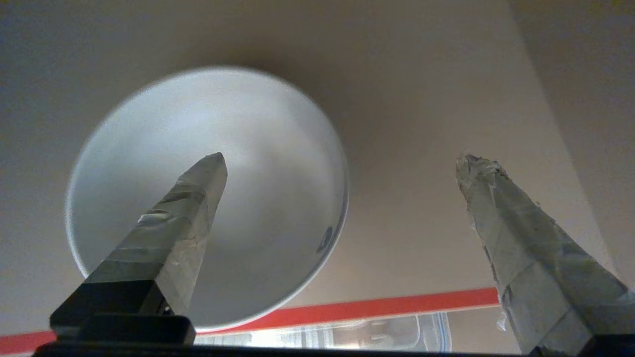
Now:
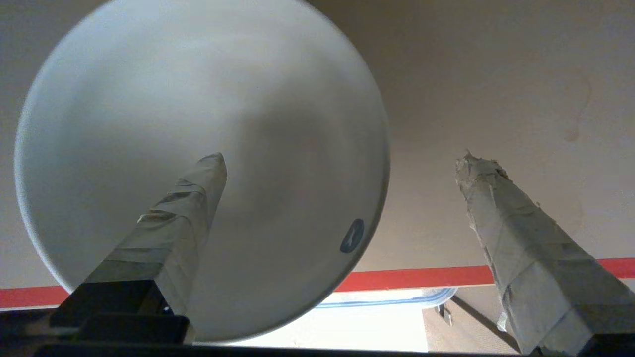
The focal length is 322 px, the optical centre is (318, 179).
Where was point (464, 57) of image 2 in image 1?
[410, 131]
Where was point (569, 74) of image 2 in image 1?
[491, 141]
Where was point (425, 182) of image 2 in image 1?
[390, 226]
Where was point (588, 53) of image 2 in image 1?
[502, 126]
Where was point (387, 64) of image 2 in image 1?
[352, 138]
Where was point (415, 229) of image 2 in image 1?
[386, 267]
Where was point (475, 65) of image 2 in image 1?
[419, 137]
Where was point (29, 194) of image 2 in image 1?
[74, 222]
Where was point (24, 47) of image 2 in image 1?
[71, 133]
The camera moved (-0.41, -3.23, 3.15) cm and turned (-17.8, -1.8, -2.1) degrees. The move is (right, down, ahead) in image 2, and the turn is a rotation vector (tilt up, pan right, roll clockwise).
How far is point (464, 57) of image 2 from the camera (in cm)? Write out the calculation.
Same point in image 1: (410, 131)
Lens distortion: small
Without the rotation = (410, 131) rotated by (17.8, 1.8, 2.1) degrees = (435, 23)
Disparity in y = 23 − 57 = -34 px
Pixels from centre = 23 − 179 = -156 px
Depth = (focal length × move down − pixels from centre × move ahead) ÷ disparity = (322 × (-3.23) − (-156) × 3.15) ÷ (-34) = (-1040.06 − (-491.4)) ÷ (-34) = -548.66 ÷ (-34) = 16.1 cm
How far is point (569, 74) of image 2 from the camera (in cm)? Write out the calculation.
Same point in image 1: (491, 141)
Lens distortion: small
Without the rotation = (491, 141) rotated by (17.8, 1.8, 2.1) degrees = (524, 38)
Disparity in x = 524 − 569 = -45 px
Pixels from centre = 524 − 318 = 206 px
Depth = (focal length × move right − pixels from centre × move ahead) ÷ disparity = (322 × (-0.41) − 206 × 3.15) ÷ (-45) = (-132.02 − 648.9) ÷ (-45) = -780.92 ÷ (-45) = 17.4 cm
